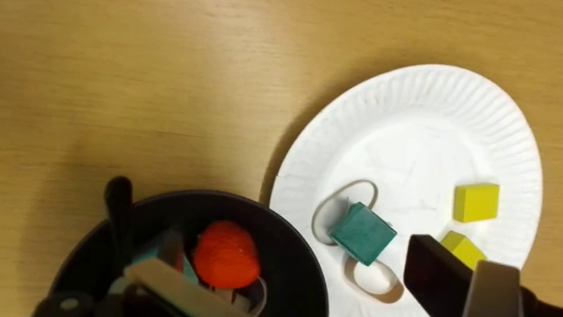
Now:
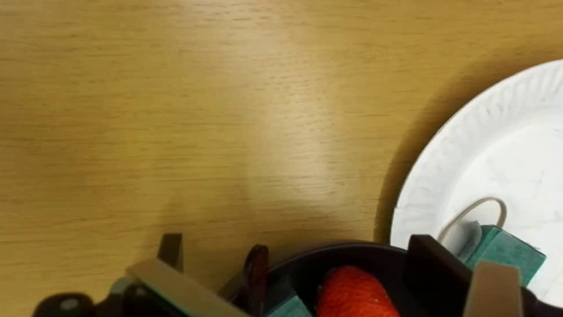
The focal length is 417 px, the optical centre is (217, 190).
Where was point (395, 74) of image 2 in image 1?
[292, 57]
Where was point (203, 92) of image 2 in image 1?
[113, 48]
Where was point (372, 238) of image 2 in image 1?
[257, 201]
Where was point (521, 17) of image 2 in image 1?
[408, 23]
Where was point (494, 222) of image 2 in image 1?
[366, 202]
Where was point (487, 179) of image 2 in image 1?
[364, 163]
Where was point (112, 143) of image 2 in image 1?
[24, 82]
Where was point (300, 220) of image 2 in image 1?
[193, 176]
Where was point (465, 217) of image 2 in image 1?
[341, 194]
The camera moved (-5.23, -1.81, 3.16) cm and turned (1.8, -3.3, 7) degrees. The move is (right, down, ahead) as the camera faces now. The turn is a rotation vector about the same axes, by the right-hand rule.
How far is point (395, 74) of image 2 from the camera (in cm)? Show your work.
Match in image 1: (292, 57)
Lens distortion: small
Without the rotation = (292, 57) rotated by (-1.8, 3.3, -7) degrees = (300, 60)
Shift in x = 300 - 395 = -95 px
Pixels from centre = 300 - 217 = 83 px
Depth = (focal length × move right - pixels from centre × move ahead) / shift = (417 × (-5.23) - 83 × 3.16) / (-95) = (-2180.91 - 262.28) / (-95) = -2443.19 / (-95) = 25.7 cm
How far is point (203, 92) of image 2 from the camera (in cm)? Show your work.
Match in image 1: (113, 48)
Lens distortion: small
Without the rotation = (113, 48) rotated by (-1.8, 3.3, -7) degrees = (124, 76)
Shift in x = 124 - 203 = -79 px
Pixels from centre = 124 - 217 = -93 px
Depth = (focal length × move right - pixels from centre × move ahead) / shift = (417 × (-5.23) - (-93) × 3.16) / (-79) = (-2180.91 - (-293.88)) / (-79) = -1887.03 / (-79) = 23.9 cm
